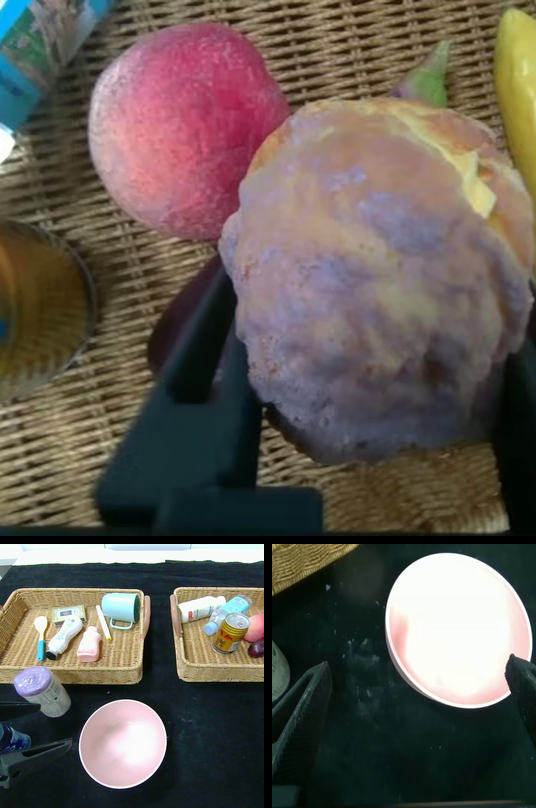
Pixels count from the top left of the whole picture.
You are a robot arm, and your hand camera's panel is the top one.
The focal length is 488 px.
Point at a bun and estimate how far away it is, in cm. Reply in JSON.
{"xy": [381, 277], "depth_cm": 8.5}
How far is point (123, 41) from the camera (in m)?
0.202
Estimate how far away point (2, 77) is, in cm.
15.4
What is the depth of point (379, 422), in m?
0.089
